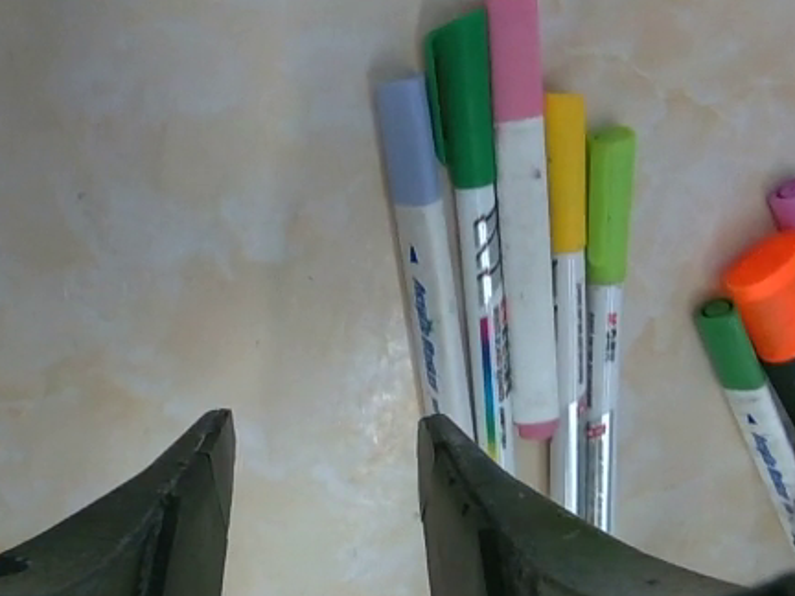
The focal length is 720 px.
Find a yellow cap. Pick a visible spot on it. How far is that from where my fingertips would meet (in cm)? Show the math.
Where the fingertips would meet: at (328, 434), depth ≈ 14.9 cm
Yellow cap: at (562, 109), depth ≈ 18.1 cm
Forward = object depth − fingertip depth = 18.1 − 14.9 = 3.2 cm
Right of the fingertips ≈ 5.9 cm
Down from the fingertips ≈ -7.8 cm
Distance = √(forward² + right² + down²) = √(3.2² + 5.9² + (-7.8)²) = 10.3 cm
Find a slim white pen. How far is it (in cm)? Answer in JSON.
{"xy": [512, 8], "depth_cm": 16.8}
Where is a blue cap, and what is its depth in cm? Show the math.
Pixel: (402, 105)
Edge pixels: (397, 79), (417, 205)
Size in pixels = √((417 − 397)² + (205 − 79)²) = 128 px
Real size ≈ 3.0 cm
Distance = focal length × real size ÷ size in pixels = 720 × 3.0 ÷ 128 = 16.9 cm
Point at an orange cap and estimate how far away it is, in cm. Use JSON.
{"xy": [775, 284], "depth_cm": 20.7}
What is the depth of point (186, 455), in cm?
11.7
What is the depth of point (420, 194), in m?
0.180
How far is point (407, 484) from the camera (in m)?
0.221
